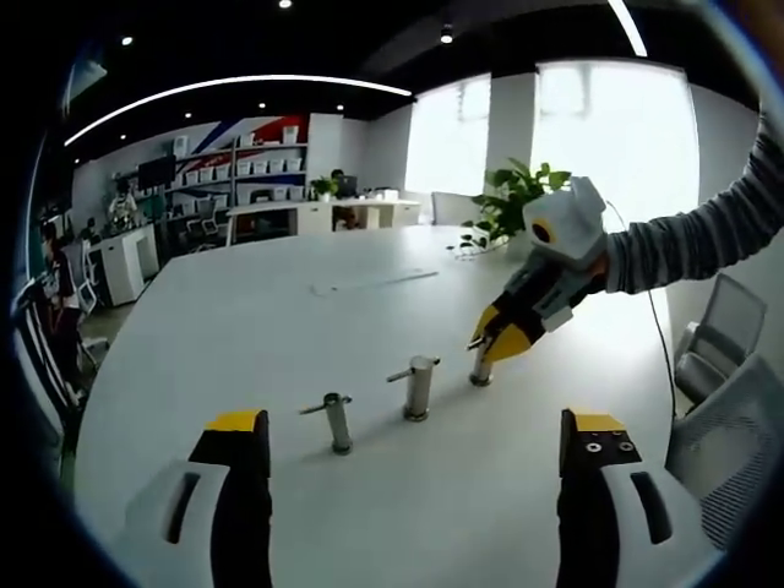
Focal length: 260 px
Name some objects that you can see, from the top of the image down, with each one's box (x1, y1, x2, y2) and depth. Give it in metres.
- white storage bin: [283, 126, 299, 145], 3.987 m
- green potted plant: [459, 158, 571, 257], 0.805 m
- white storage bin: [268, 159, 284, 174], 4.070 m
- white storage bin: [252, 159, 267, 174], 3.882 m
- white storage bin: [236, 160, 251, 176], 3.717 m
- white storage bin: [216, 164, 230, 180], 3.502 m
- white storage bin: [198, 167, 214, 183], 3.319 m
- black monitor: [336, 175, 358, 198], 3.530 m
- green potted plant: [310, 176, 338, 202], 3.039 m
- white storage bin: [289, 186, 304, 201], 4.481 m
- gray mesh chair: [432, 192, 481, 225], 1.746 m
- white desk: [227, 198, 420, 246], 2.657 m

